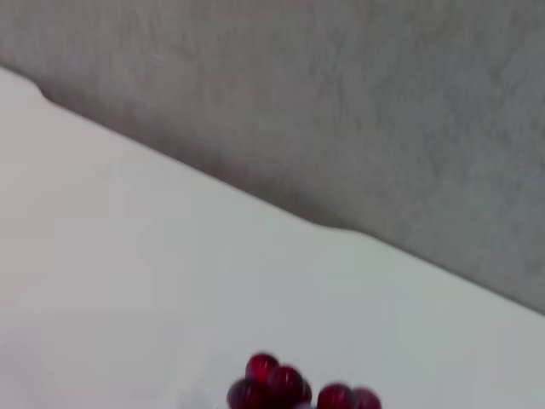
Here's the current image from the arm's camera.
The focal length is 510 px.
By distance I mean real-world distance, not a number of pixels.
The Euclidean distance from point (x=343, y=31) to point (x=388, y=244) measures 203 millimetres.
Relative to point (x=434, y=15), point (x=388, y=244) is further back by 97 millimetres.
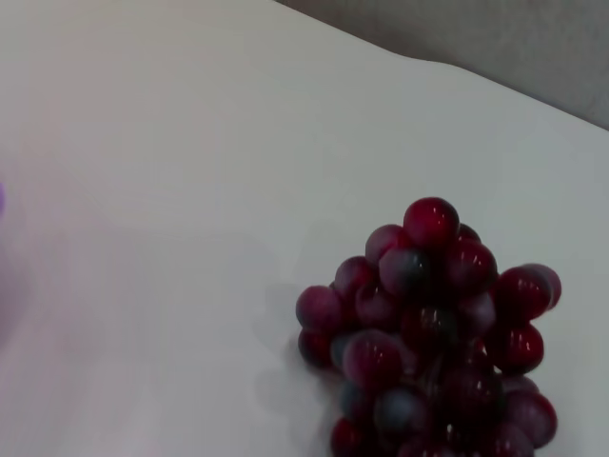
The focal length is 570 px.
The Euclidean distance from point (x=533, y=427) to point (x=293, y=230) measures 142 millimetres.
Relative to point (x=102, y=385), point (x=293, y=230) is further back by 81 millimetres.
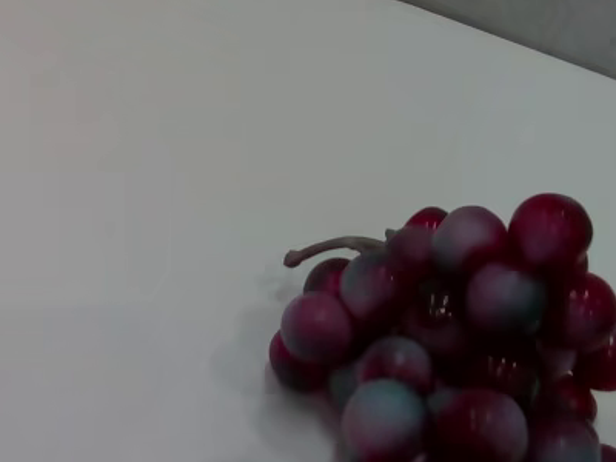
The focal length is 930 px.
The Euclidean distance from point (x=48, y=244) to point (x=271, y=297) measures 70 millimetres.
